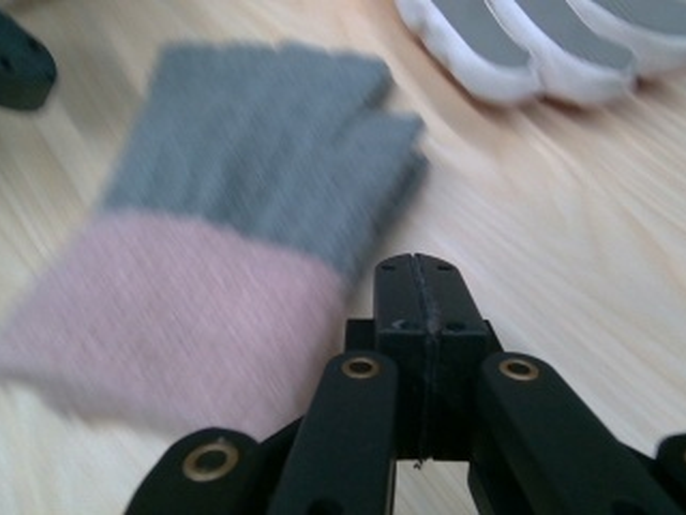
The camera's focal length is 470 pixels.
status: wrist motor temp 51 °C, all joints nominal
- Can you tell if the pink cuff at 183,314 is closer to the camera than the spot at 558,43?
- Yep.
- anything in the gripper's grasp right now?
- no, nothing
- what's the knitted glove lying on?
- a light wood-grain surface
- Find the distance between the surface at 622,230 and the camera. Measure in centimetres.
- 15.6 cm.
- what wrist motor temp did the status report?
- The wrist motor temp was reported as 51 °C.
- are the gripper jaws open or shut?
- The jaws are closed.
